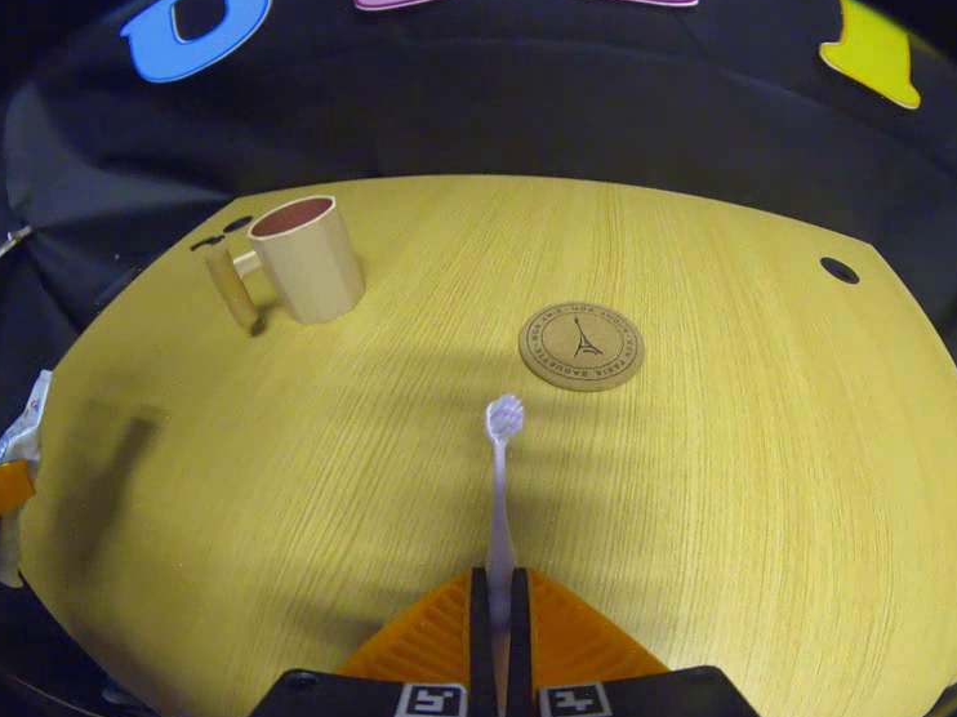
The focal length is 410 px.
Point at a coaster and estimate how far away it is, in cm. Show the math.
Pixel: (581, 338)
Opposite edges: (520, 346), (642, 346)
Size in the image = 642 - 520 = 122 px
True size ≈ 9.4 cm
Distance from the camera = focal length * true size / size in the image = 410 * 9.4 / 122 = 31.6 cm
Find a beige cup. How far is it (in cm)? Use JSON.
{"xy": [301, 252], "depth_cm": 28.1}
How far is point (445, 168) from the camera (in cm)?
51.3
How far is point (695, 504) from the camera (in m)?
0.220
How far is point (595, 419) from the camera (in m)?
0.265
